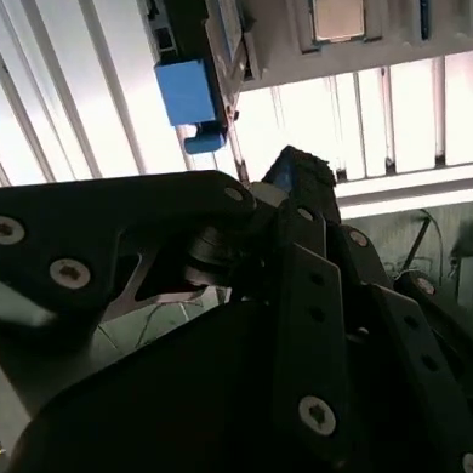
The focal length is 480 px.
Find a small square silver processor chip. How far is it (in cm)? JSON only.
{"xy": [338, 7], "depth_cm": 31.2}
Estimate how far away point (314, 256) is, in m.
0.100
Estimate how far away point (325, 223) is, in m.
0.125
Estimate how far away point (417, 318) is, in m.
0.097
